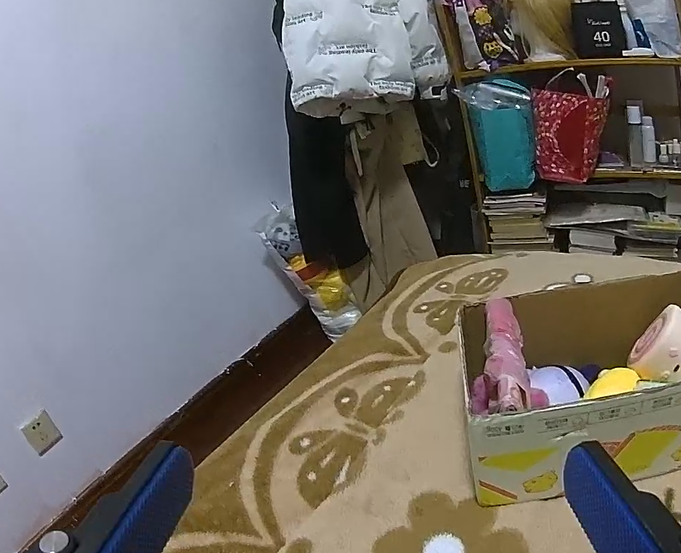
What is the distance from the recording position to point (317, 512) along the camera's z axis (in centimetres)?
35.0

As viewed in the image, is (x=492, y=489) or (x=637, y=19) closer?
(x=492, y=489)

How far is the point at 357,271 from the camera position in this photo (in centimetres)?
137.8

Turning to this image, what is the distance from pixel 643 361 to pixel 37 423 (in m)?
1.186

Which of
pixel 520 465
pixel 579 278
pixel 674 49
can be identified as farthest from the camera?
pixel 674 49

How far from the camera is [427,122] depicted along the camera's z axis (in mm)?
1368

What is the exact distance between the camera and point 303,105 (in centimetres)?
98.1

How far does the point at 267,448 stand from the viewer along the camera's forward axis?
0.453 m

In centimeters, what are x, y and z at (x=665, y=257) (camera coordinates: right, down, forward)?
(97.5, -8.0, 109.0)

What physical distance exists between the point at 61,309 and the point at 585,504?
1.140m

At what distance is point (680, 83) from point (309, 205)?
122.2cm

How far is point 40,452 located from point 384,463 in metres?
0.965

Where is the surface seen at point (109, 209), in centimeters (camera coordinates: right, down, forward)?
(-59.7, -18.1, 103.6)

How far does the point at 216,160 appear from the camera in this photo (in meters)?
1.276

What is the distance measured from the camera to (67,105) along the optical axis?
0.913m

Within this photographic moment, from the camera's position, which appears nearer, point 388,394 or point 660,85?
point 388,394

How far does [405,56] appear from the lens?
97.3 cm

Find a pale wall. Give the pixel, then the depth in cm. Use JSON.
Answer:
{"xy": [23, 134], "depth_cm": 83.4}
